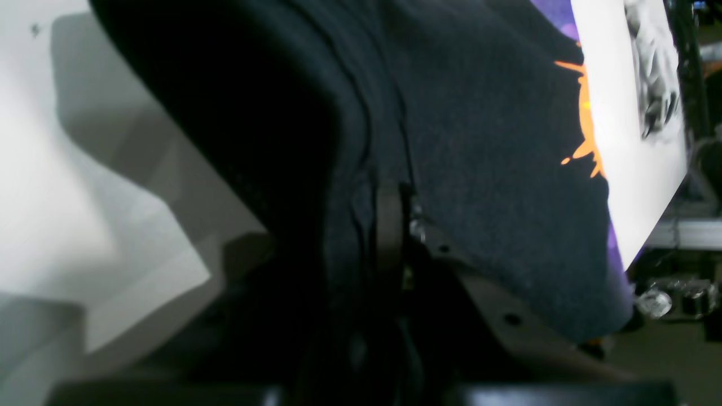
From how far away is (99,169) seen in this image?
8.0 centimetres

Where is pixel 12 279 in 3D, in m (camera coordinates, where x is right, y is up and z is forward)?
(-0.084, -0.018, 0.071)

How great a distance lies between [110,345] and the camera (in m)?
0.081

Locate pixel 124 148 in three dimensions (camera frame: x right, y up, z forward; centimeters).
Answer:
(-6.6, 1.6, 8.3)

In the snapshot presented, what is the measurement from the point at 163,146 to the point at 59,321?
5.1 cm

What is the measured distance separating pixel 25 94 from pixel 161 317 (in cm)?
6.5

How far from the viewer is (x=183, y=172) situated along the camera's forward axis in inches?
3.55

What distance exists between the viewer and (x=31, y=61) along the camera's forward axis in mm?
72

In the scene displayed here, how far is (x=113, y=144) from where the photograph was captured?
81 mm

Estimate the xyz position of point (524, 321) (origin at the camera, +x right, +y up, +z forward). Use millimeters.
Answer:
(31, -23, 60)

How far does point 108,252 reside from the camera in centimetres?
8.1

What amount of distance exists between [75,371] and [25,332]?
15 millimetres

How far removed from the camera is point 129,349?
83mm

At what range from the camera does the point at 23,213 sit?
7.2 cm

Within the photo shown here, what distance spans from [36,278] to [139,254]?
2.1 cm

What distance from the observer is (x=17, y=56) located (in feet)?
0.231

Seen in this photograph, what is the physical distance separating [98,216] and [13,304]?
2.6 centimetres
